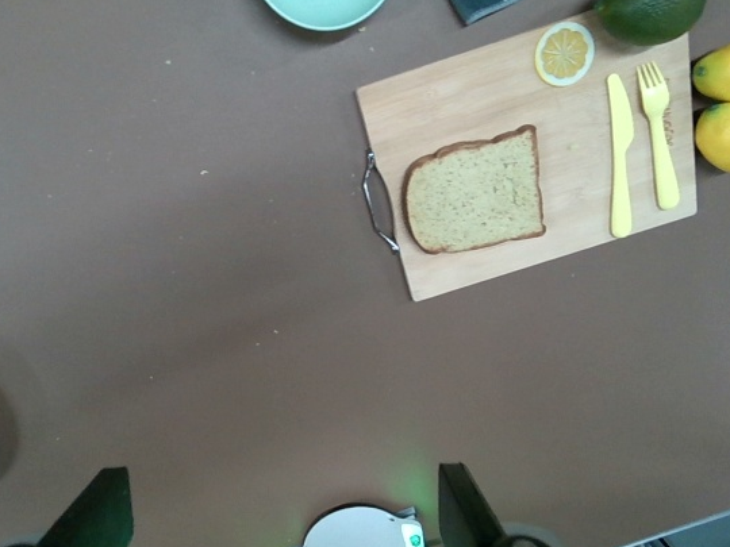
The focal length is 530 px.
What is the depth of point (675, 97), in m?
0.531
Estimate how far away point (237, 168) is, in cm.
53.3
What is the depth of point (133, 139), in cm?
51.6
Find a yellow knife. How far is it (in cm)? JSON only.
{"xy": [619, 104], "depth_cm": 52.9}
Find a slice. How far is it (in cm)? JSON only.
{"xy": [472, 196], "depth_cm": 54.3}
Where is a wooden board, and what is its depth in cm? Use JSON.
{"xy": [481, 92], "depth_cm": 51.9}
